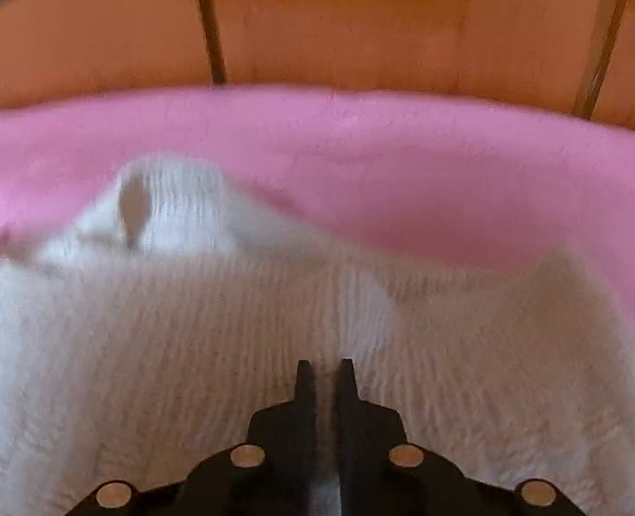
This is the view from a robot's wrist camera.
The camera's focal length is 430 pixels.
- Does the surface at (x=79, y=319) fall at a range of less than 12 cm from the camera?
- no
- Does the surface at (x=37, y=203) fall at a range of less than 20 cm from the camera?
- no
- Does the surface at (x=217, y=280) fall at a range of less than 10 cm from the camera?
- no
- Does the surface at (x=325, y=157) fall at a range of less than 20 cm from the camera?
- no
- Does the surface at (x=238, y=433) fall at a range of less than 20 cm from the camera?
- yes
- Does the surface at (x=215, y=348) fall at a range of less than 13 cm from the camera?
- no
